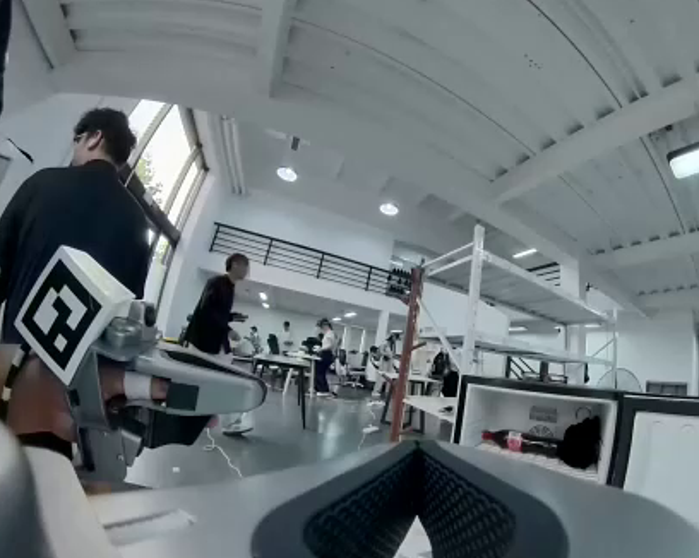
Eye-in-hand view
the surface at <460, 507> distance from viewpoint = 5.4 centimeters
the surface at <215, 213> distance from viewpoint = 683.7 centimeters
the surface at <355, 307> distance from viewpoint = 635.4 centimeters
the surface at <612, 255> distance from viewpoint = 220.4 centimeters
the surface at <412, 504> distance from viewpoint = 7.5 centimeters
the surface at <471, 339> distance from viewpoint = 107.6 centimeters
